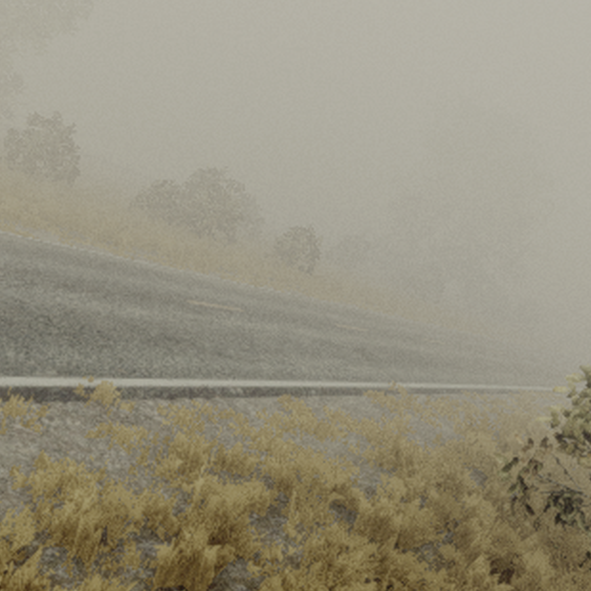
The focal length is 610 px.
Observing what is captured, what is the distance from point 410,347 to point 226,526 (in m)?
14.6

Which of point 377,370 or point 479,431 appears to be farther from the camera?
point 377,370

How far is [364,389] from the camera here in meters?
12.7

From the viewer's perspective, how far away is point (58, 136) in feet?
84.5

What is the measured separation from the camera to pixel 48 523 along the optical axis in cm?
517

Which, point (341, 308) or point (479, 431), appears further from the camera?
point (341, 308)

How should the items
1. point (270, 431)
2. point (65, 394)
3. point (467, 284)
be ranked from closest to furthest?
point (65, 394) < point (270, 431) < point (467, 284)

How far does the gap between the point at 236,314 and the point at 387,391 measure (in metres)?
3.73

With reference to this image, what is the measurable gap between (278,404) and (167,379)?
6.54 feet

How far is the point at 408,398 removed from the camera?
13.6m

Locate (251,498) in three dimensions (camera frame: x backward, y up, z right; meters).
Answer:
(-6.48, -1.92, -0.38)

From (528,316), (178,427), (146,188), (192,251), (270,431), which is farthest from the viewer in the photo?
(528,316)

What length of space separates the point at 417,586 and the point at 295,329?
9.33 metres

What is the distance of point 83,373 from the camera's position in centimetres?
788

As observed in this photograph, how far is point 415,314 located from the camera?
34.7 m

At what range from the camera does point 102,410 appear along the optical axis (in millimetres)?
7483

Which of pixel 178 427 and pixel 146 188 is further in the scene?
pixel 146 188

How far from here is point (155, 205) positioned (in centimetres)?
2953

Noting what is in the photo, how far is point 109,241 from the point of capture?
19.1 meters

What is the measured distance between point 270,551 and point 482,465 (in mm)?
6045

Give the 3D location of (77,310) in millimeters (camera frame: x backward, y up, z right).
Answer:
(-9906, -148, -3264)
